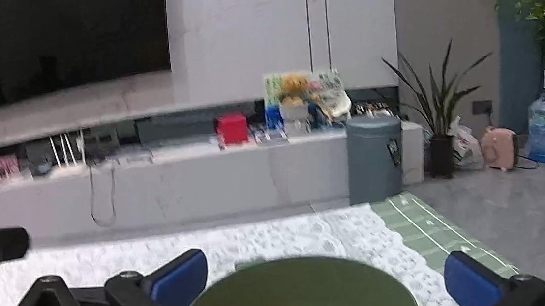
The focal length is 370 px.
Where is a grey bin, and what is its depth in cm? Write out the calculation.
Position in the image: (375, 158)
Edge pixels: (348, 161), (402, 158)
Apparent span = √((402 - 348)² + (161 - 158)²) = 54 px
Actual span ≈ 23.6 cm
Depth = focal length × actual span / apparent span = 370 × 23.6 / 54 = 161.7 cm
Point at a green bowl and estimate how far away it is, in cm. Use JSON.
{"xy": [357, 277], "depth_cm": 35.2}
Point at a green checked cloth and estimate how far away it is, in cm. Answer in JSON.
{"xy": [431, 233], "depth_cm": 55.8}
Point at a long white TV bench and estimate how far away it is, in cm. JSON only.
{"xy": [184, 173], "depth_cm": 156.9}
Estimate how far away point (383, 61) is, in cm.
197.3
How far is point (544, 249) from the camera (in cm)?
118.0
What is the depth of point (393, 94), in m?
2.043
